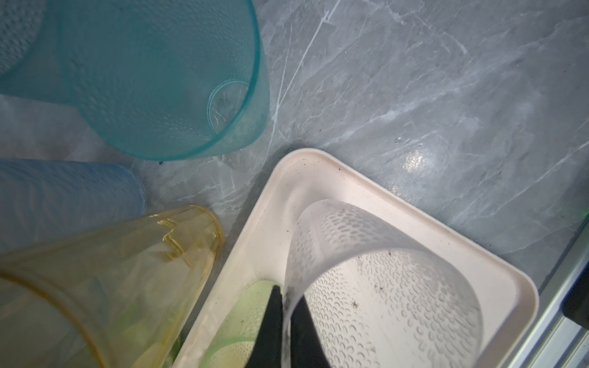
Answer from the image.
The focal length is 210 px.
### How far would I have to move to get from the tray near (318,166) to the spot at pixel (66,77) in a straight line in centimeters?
The vector from the tray near (318,166) to the spot at pixel (66,77) has a length of 16.1 cm.

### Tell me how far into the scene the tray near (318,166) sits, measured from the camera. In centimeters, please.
The distance from the camera to the tray near (318,166) is 19.1 cm.

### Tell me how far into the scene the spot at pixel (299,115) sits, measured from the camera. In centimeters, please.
The z-distance from the camera to the spot at pixel (299,115) is 19.1 cm.

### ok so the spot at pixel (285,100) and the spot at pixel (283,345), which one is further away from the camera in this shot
Comparing the spot at pixel (283,345) and the spot at pixel (285,100), the more distant object is the spot at pixel (285,100).

